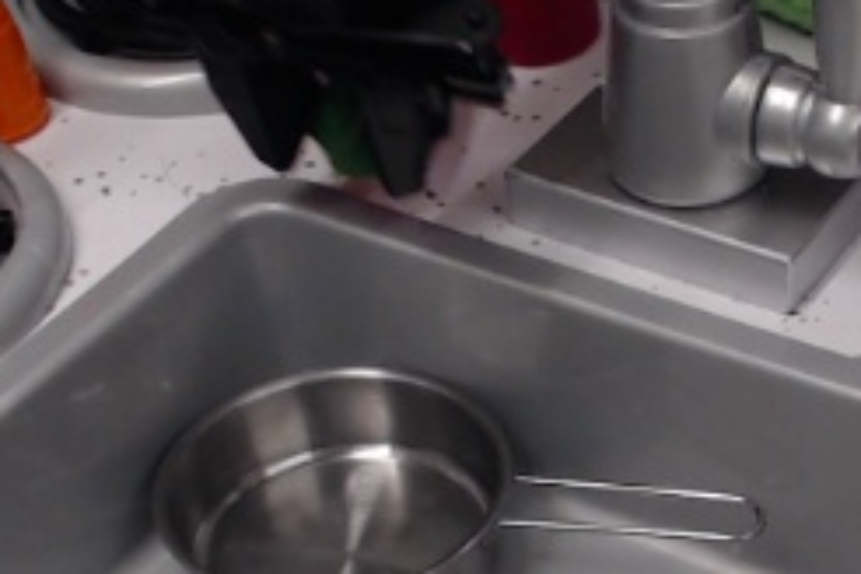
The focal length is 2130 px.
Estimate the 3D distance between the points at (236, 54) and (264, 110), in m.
0.023
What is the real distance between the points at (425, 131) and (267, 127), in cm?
5.1
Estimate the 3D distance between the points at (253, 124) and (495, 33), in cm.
8.1
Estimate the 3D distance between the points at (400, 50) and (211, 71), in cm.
5.2
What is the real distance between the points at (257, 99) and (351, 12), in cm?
4.9
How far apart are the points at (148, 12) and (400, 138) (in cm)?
7.3
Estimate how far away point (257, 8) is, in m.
0.525
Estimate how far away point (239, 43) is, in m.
0.546
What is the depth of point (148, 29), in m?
0.555
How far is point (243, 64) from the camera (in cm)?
54.6
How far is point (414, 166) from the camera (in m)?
0.561
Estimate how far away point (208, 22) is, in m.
0.544
